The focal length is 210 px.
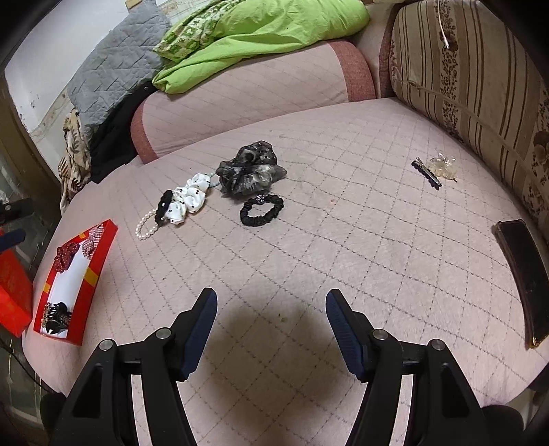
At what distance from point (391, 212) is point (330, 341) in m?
0.158

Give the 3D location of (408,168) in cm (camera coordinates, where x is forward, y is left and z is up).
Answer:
(25.2, -20.3, 10.0)

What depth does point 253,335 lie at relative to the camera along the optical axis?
0.176 m

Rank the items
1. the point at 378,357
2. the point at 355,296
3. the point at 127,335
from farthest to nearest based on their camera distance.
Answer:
1. the point at 127,335
2. the point at 355,296
3. the point at 378,357

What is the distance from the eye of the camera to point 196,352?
0.245ft

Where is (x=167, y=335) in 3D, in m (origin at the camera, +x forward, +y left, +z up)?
(0.070, 0.041, -0.039)

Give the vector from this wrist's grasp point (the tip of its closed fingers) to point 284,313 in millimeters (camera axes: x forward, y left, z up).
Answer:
(53, -12, -33)

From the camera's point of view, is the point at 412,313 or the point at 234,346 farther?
the point at 234,346

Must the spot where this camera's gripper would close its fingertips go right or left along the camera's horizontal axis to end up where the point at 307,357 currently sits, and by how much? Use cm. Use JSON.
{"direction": "right", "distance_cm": 2.9}

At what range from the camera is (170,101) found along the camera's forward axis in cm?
49.1

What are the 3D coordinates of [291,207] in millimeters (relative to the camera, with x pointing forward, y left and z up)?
(266, -26, 36)

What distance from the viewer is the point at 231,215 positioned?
0.948 feet

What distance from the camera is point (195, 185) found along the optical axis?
1.007 feet

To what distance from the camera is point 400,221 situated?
0.667 ft

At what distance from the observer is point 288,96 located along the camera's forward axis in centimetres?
48.4

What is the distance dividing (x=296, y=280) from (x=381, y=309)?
0.086 meters

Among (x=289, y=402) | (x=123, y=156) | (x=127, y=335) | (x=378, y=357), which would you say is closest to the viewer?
(x=378, y=357)

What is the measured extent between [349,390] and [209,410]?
4.76 inches

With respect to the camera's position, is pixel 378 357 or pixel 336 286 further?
pixel 336 286

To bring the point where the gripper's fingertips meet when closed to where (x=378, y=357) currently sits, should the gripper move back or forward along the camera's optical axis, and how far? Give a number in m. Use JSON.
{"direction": "back", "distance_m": 0.068}

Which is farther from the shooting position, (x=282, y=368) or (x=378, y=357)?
(x=282, y=368)

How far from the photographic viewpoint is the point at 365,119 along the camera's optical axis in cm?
37.4

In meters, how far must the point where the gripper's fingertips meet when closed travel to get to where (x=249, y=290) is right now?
0.083

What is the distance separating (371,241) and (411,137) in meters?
0.270

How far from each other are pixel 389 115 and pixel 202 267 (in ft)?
1.621

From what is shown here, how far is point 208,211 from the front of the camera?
0.310 meters

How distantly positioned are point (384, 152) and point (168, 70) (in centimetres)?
62.3
